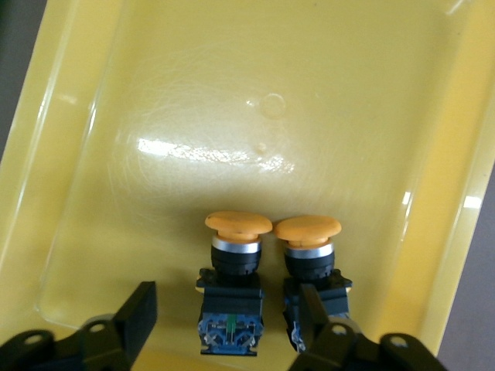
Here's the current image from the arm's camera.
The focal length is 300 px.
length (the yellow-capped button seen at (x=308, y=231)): 3.7 cm.
